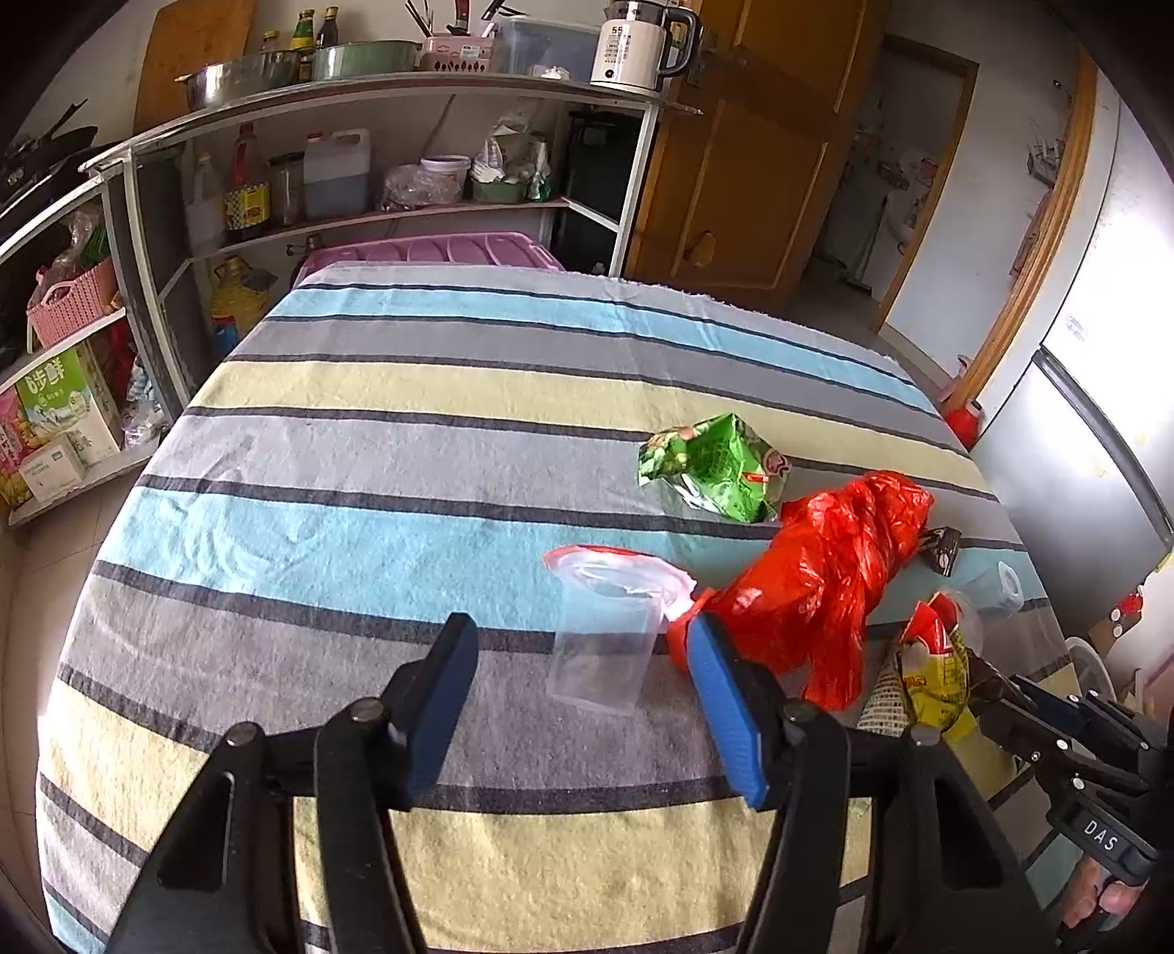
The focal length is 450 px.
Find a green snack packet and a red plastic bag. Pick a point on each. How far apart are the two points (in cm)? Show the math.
Green snack packet: at (719, 465), depth ≈ 16.7 cm
Red plastic bag: at (800, 604), depth ≈ 12.3 cm
Gap across the image ≈ 4.7 cm
Depth gap = 16.7 - 12.3 = 4.4 cm
Total distance = √(gap across the image² + depth gap²) = √(4.7² + 4.4²) = 6.4 cm
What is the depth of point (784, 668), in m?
0.128
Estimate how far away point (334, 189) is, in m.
0.715
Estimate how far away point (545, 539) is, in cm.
16.6
